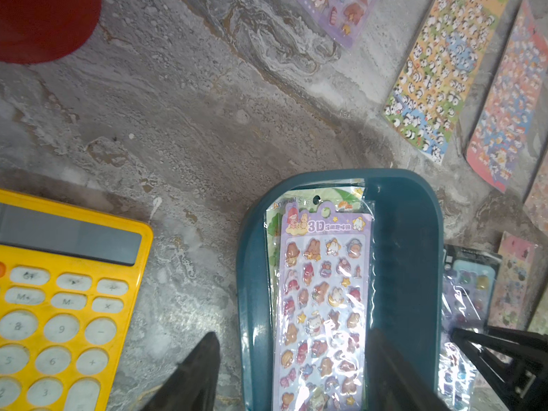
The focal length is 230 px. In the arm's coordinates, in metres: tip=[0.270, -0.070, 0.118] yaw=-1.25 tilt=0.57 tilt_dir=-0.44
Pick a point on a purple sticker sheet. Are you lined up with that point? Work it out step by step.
Purple sticker sheet: at (325, 237)
Where the gripper would land: (241, 266)
Offset right in the picture ≈ 0.071 m
Offset up in the picture ≈ 0.020 m
Picture right, in the arm's axes = (cos(yaw), sin(yaw)) = (cos(-1.25), sin(-1.25)) = (0.315, -0.949)
Picture up, in the arm's axes = (-sin(yaw), cos(yaw)) = (0.949, 0.315)
Move = offset right · picture right + offset up · picture up = 0.071 · (0.315, -0.949) + 0.020 · (0.949, 0.315) = (0.041, -0.061) m
Target = tip + move = (0.270, -0.070) + (0.041, -0.061) = (0.311, -0.131) m
Length of the move = √(0.041² + (-0.061)²) = 0.073 m
Lined up (within 0.02 m)? 0.073 ≥ 0.02, so no
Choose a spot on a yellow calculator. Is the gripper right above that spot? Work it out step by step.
Yellow calculator: at (56, 258)
Where the gripper would land: (241, 266)
Offset right in the picture ≈ -0.109 m
Offset up in the picture ≈ 0.023 m
Picture right, in the arm's axes = (cos(yaw), sin(yaw)) = (cos(-1.25), sin(-1.25)) = (0.315, -0.949)
Picture up, in the arm's axes = (-sin(yaw), cos(yaw)) = (0.949, 0.315)
Move = offset right · picture right + offset up · picture up = -0.109 · (0.315, -0.949) + 0.023 · (0.949, 0.315) = (-0.013, 0.111) m
Target = tip + move = (0.270, -0.070) + (-0.013, 0.111) = (0.257, 0.041) m
Length of the move = √((-0.013)² + 0.111²) = 0.112 m
Lined up (within 0.02 m)? 0.112 ≥ 0.02, so no
